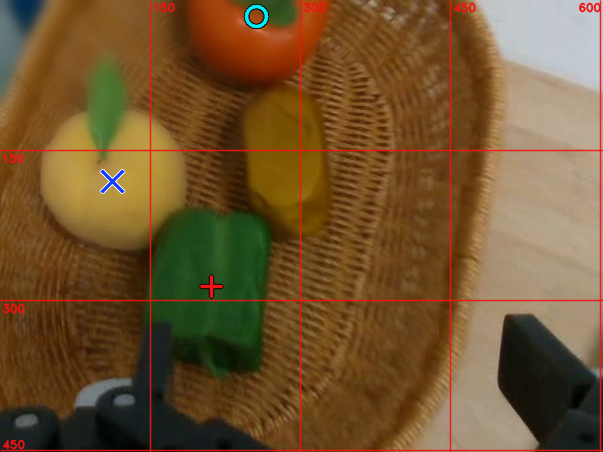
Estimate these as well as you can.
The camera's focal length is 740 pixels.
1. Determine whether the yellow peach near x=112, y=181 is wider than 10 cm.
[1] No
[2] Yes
[1] No
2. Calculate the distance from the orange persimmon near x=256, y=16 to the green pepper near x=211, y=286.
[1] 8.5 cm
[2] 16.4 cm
[2] 16.4 cm
